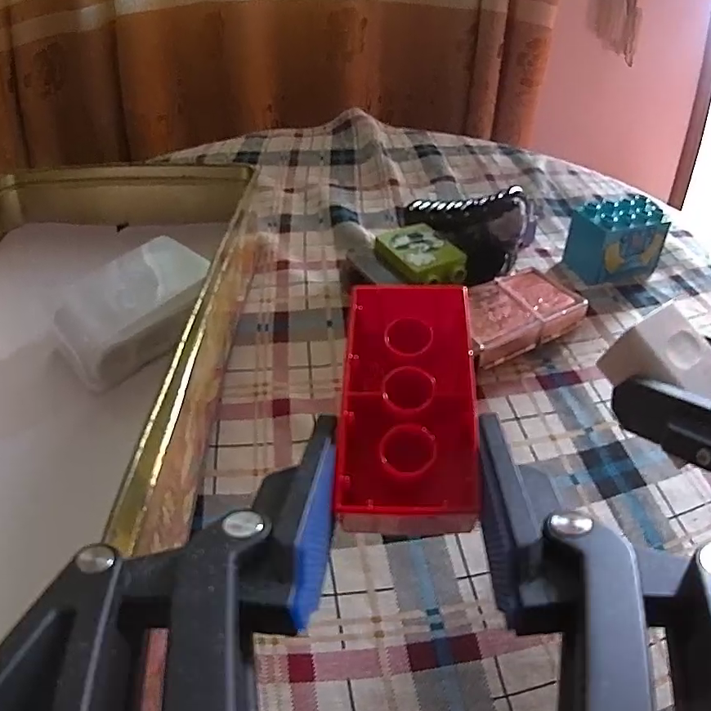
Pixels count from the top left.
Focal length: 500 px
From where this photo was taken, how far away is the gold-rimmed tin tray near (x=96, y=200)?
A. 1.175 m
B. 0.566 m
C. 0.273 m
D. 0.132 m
C
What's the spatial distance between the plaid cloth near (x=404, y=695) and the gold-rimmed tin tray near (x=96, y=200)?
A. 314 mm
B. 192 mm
A
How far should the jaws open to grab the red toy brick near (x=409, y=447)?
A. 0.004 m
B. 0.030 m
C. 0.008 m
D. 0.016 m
B
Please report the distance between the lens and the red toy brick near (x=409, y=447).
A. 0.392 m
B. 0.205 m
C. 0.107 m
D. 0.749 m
C
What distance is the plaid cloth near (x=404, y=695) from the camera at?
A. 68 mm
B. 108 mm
B
